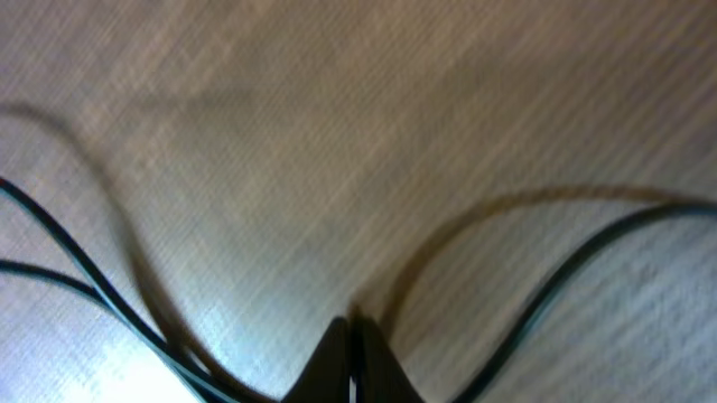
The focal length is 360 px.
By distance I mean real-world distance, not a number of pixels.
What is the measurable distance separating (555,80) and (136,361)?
0.14m

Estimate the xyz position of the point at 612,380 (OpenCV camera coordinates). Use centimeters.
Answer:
(6.5, 4.6, 9.1)

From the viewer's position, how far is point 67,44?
109 millimetres

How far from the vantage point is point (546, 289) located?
0.303 feet

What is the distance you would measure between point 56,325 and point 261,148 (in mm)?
88

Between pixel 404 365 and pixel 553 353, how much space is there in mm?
38

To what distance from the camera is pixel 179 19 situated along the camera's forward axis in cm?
10.3

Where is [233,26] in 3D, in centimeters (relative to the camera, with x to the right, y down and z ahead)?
(-3.4, -4.9, 10.1)

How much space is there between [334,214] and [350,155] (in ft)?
0.06

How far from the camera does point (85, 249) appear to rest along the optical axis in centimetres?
11.1

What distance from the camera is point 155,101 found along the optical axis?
10.5 centimetres

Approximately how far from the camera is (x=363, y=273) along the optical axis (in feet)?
0.32

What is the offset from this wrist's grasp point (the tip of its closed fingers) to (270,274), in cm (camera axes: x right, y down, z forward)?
(-2.4, -1.4, 0.7)

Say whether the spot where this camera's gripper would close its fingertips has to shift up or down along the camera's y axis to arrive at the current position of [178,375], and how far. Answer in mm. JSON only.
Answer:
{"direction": "down", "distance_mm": 17}

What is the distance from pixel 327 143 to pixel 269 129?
0.056 ft

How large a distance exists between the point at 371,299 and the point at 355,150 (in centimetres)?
4.1

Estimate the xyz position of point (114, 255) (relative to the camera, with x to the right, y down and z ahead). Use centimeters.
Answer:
(-7.3, 1.7, 10.9)

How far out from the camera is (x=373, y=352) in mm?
72

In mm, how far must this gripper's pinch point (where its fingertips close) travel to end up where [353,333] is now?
5

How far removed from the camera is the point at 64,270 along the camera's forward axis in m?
0.11

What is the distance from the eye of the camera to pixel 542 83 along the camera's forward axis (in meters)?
0.09

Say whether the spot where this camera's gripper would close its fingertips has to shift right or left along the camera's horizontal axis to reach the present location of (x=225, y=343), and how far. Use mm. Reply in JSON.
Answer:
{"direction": "left", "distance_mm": 37}
